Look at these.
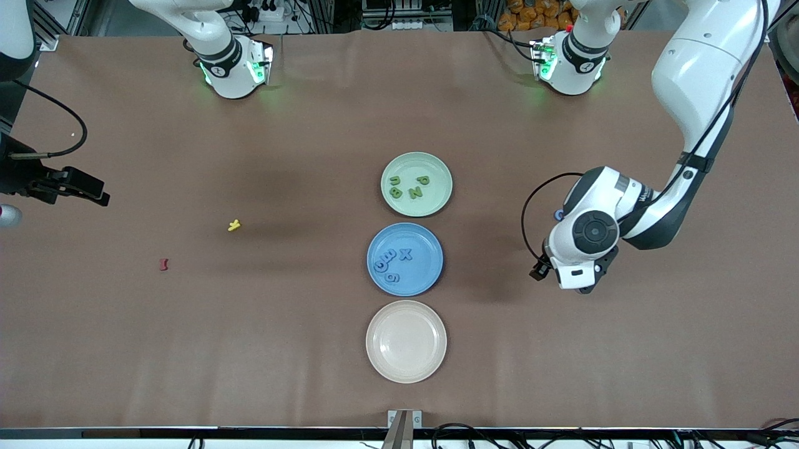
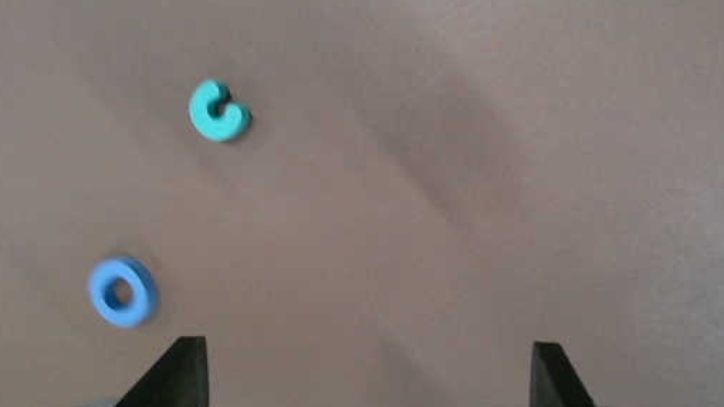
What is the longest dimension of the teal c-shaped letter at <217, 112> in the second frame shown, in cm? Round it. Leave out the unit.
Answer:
3
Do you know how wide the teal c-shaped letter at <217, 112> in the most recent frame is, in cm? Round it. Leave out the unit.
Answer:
2
